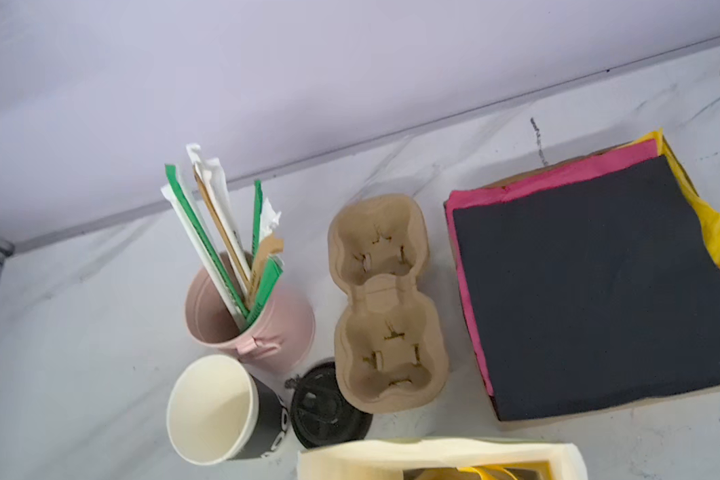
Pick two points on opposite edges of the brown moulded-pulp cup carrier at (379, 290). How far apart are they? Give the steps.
True span ≈ 21.0 cm
Edges: (364, 201), (399, 410)
Apparent span = sqrt((399 - 364)^2 + (410 - 201)^2) = 212 px
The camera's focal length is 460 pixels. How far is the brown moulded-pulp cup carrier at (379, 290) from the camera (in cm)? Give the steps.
Depth = focal length * true span / apparent span = 460 * 21.0 / 212 = 45.6 cm
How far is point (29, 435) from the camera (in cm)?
60.2
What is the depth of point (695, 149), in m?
0.458
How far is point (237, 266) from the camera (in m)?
0.435
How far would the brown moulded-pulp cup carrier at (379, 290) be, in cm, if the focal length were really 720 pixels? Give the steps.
Depth = focal length * true span / apparent span = 720 * 21.0 / 212 = 71.3 cm
